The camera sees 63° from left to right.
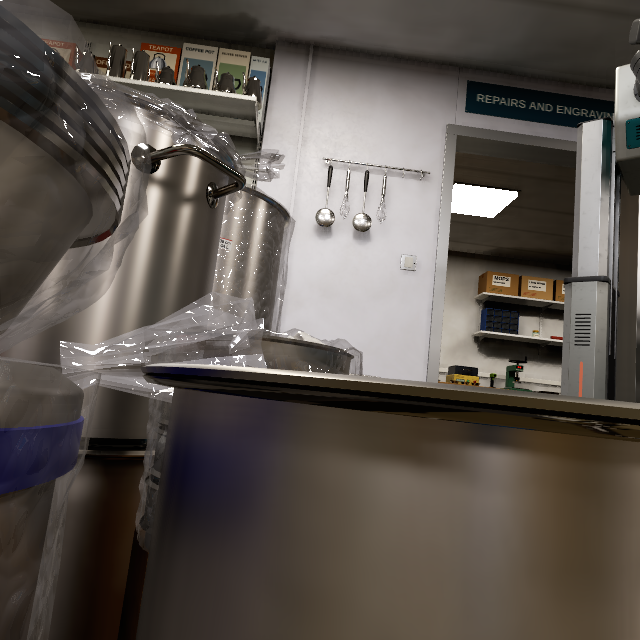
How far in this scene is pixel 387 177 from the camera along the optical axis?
292.5 centimetres

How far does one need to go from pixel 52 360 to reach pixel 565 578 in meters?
0.499

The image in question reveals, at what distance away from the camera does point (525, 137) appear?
9.852 ft

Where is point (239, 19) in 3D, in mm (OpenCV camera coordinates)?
(-440, -1642, 2870)

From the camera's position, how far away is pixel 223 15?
2.853 meters

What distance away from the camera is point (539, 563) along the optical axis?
98 mm

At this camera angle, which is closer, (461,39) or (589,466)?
(589,466)

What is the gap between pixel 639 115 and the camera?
144.9 cm

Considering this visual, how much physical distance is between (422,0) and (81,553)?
9.398 ft

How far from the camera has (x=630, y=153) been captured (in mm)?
1476

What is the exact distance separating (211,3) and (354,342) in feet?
6.375

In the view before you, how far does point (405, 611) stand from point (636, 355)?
10.643 ft

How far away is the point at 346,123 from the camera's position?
9.698 feet

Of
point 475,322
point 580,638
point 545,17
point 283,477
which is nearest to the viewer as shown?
point 580,638

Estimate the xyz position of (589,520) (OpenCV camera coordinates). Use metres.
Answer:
(0.050, 0.037, 0.098)

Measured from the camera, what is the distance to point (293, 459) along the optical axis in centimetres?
11.9

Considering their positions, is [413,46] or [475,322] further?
[475,322]

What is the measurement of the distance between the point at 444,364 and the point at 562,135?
140.78 inches

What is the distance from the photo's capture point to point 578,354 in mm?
1488

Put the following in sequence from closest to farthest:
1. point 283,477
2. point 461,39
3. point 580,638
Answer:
point 580,638
point 283,477
point 461,39

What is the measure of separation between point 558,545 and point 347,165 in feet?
9.724

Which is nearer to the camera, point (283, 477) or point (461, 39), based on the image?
point (283, 477)

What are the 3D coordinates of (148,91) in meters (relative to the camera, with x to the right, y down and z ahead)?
(-0.850, -1.132, 2.604)
